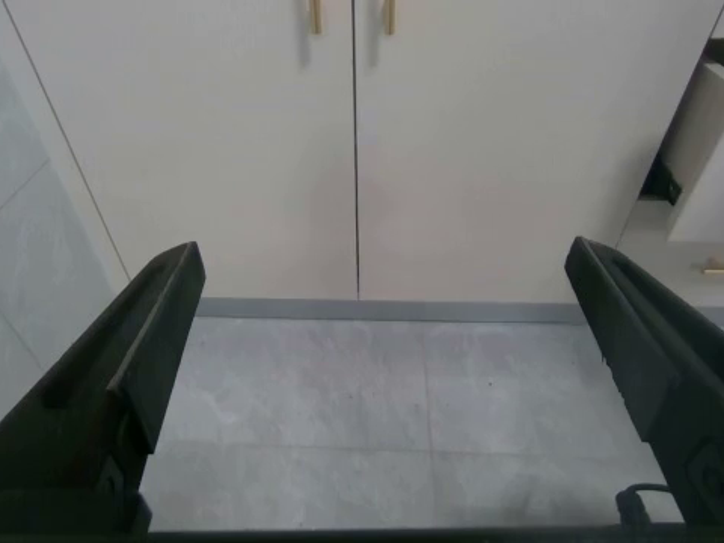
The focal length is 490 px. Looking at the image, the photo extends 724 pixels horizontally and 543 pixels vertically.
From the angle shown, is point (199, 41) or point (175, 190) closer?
point (199, 41)

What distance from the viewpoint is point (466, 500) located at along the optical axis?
0.779 metres

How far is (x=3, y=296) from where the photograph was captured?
614 millimetres

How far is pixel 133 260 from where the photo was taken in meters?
0.849

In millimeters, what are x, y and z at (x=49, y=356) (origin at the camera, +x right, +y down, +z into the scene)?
(-467, 127, 710)

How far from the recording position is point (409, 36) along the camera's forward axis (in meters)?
0.591

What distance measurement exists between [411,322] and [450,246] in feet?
0.809

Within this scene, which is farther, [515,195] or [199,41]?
[515,195]

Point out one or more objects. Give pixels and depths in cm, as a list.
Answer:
- double cabinet doors [353, 136]: 68.6 cm
- grey floor [368, 408]: 89.1 cm

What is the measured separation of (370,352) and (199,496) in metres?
0.397

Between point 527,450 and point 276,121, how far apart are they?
2.193 feet

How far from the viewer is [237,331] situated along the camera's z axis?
1006mm

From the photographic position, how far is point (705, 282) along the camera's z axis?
884mm

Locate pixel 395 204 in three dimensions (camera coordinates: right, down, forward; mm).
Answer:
(51, -104, 767)

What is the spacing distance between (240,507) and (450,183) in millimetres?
603

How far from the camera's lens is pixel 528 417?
878 mm

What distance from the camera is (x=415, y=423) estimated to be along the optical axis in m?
0.872
